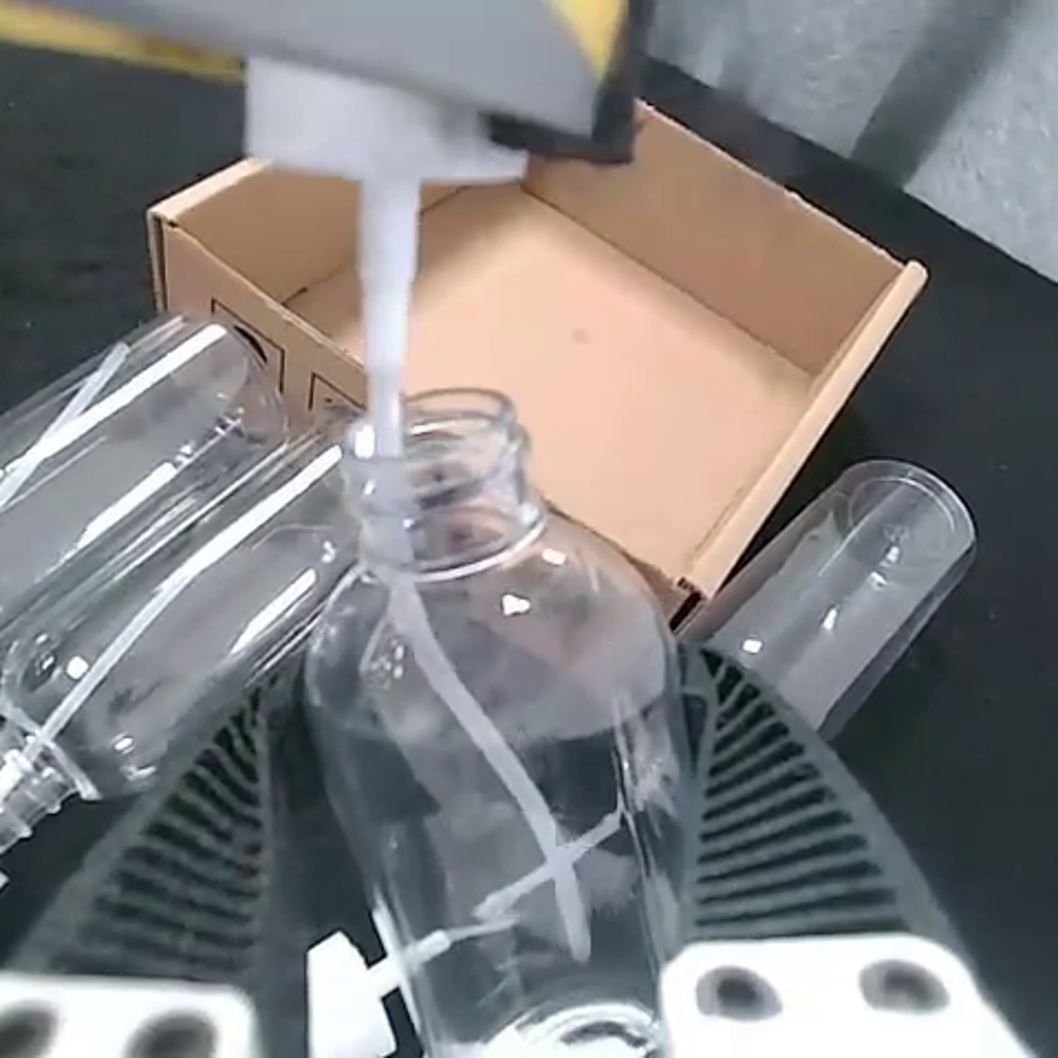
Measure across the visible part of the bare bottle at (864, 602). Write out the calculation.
Real size ≈ 4.0 cm
Edge pixels: (780, 533), (911, 640)
Apparent size = √((911 − 780)² + (640 − 533)²) = 169 px
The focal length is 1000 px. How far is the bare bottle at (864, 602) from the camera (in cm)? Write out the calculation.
Distance = focal length × real size / apparent size = 1000 × 4.0 / 169 = 23.7 cm
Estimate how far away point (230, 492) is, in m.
0.21
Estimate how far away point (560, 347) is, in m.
0.30
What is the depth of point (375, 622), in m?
0.10
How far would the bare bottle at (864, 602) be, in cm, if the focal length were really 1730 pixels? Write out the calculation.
Distance = focal length × real size / apparent size = 1730 × 4.0 / 169 = 40.9 cm
